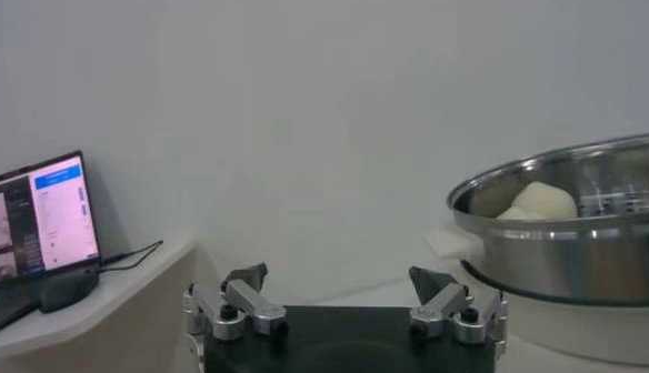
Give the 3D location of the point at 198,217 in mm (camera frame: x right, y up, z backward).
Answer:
(-272, -66, -788)

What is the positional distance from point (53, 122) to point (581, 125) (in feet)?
3.499

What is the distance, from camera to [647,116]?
653 millimetres

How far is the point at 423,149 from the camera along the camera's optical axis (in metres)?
0.715

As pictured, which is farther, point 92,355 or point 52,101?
point 92,355

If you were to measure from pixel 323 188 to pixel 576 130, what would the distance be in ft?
1.602

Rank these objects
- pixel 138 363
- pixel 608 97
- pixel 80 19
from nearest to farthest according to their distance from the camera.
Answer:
pixel 608 97, pixel 80 19, pixel 138 363

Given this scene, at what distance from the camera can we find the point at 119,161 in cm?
78.2

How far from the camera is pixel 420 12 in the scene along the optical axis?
2.189 feet

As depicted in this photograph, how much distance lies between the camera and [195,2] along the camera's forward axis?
0.705 metres

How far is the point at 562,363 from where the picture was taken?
0.323 meters

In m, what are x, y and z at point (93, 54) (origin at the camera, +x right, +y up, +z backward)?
(-0.476, 0.271, -0.745)

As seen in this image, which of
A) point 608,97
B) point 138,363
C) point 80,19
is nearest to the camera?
point 608,97

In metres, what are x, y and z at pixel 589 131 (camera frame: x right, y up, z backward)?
(0.492, 0.102, -0.670)

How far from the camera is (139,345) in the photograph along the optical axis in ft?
2.822

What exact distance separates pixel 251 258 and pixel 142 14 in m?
0.543

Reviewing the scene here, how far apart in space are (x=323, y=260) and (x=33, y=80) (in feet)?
2.378

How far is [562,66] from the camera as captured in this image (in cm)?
65.6

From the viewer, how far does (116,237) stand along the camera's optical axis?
0.814 meters

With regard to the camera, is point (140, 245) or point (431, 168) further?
point (140, 245)

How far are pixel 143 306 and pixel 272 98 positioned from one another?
56.2 cm

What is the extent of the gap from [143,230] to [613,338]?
81.5 centimetres

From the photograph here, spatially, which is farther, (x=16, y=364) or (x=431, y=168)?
(x=16, y=364)
